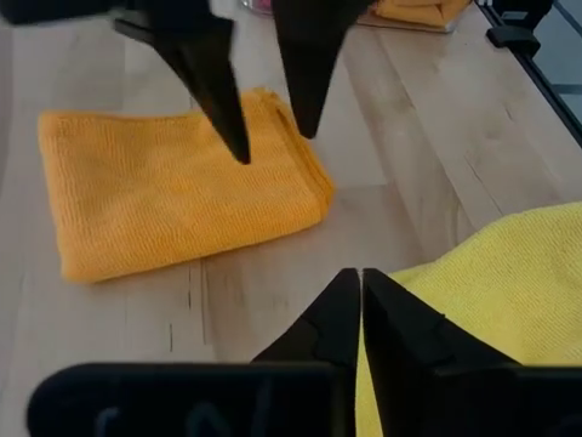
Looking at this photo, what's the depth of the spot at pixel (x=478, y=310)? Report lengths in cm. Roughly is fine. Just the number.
20
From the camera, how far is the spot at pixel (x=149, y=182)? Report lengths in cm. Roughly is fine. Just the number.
24
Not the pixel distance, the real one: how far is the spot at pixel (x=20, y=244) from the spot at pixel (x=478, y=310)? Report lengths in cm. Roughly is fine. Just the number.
26
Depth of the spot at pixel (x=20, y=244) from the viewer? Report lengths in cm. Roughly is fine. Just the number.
23
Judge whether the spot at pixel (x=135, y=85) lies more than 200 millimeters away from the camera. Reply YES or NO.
YES
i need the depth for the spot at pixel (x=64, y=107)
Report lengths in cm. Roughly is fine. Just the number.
29
